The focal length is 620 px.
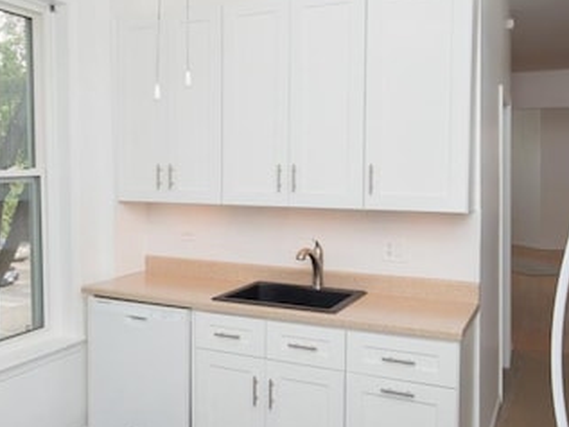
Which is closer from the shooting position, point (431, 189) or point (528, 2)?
point (431, 189)

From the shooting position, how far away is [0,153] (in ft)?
9.39

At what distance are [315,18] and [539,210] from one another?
7053 mm

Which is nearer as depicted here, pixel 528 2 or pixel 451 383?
pixel 451 383

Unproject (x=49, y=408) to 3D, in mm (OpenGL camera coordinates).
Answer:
(-1189, -983, -3033)

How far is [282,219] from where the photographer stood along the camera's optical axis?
3401mm

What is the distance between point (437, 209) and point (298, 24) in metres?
1.06

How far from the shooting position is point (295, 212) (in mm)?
3368

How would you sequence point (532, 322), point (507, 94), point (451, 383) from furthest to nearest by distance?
point (532, 322) → point (507, 94) → point (451, 383)

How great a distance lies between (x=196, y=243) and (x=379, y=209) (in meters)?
1.23

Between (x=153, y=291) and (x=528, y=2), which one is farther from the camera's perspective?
(x=528, y=2)

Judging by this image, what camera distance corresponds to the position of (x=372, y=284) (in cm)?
322

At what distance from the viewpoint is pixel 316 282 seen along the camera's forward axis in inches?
126

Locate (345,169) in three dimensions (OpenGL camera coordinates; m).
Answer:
(0.27, 0.21, -2.89)

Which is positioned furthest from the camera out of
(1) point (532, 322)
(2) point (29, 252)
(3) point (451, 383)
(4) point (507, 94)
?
(1) point (532, 322)

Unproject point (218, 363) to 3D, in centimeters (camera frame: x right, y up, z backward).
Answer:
(-31, -69, -287)

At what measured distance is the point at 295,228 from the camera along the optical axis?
3.38 m

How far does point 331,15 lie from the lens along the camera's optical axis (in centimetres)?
285

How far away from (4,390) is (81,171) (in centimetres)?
116

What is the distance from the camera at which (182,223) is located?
144 inches

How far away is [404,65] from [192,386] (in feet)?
5.79

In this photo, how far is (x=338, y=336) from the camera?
2654mm

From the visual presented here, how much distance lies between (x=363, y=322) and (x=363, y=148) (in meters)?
0.78
